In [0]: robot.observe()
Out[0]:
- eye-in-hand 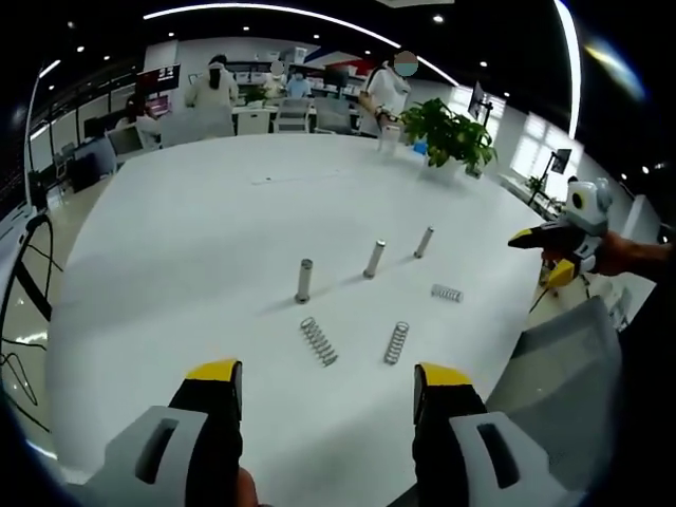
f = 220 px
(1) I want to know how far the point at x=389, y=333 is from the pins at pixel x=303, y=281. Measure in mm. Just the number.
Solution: 112
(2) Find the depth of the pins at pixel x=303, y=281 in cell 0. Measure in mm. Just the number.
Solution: 228
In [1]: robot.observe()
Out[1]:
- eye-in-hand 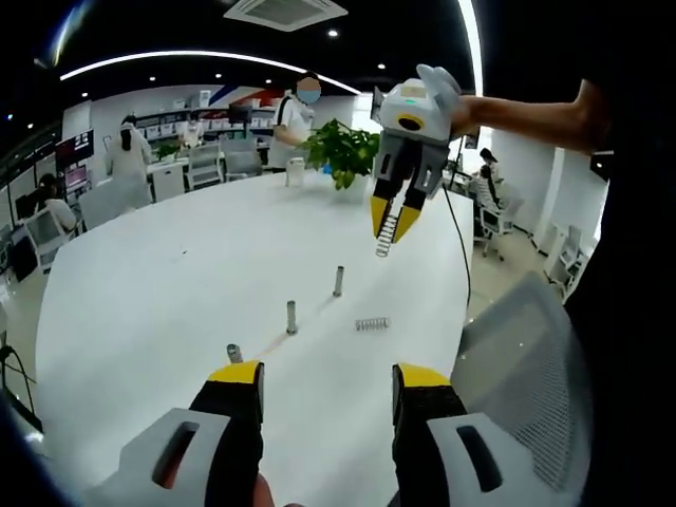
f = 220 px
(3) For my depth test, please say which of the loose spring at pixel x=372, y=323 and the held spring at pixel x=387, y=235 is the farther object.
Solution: loose spring
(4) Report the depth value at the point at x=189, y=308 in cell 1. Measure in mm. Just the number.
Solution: 314
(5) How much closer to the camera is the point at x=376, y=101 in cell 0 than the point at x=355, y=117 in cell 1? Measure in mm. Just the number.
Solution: 3780
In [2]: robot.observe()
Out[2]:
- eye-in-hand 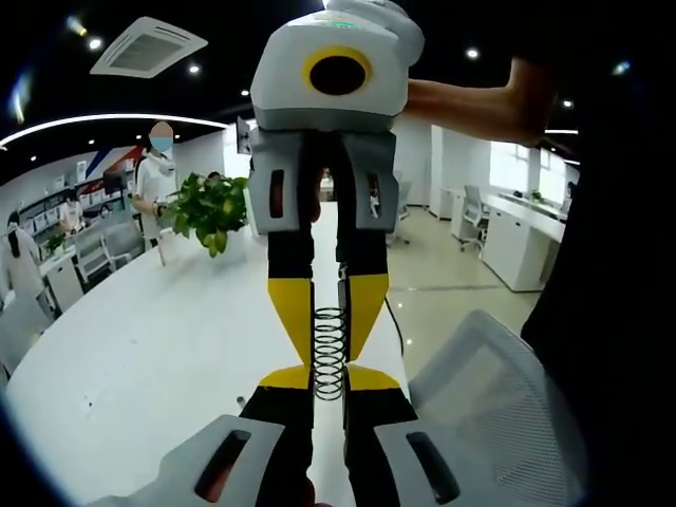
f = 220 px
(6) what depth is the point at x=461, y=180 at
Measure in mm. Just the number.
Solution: 3881
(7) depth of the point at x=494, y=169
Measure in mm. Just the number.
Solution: 3675
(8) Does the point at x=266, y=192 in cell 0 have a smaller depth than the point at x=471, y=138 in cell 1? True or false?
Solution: True.
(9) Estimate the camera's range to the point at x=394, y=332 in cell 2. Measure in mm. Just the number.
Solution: 426
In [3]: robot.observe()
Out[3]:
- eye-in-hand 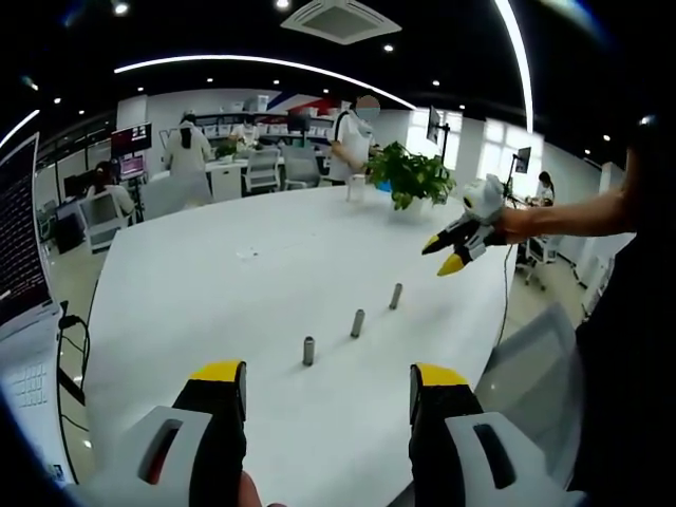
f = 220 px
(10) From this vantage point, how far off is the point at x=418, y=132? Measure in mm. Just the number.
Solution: 4920
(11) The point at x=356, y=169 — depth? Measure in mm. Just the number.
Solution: 1617
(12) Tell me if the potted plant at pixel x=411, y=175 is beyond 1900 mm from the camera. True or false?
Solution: False.
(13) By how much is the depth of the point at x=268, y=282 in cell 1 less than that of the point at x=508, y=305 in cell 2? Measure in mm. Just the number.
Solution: 1182
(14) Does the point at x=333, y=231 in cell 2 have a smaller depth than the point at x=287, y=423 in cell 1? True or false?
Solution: False.
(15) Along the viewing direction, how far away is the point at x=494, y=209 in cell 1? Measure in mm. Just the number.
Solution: 2168
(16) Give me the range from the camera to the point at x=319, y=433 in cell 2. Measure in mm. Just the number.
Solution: 239
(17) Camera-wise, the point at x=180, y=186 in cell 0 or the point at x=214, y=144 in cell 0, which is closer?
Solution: point at x=180, y=186 in cell 0
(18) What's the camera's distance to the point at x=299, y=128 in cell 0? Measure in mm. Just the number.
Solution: 2648
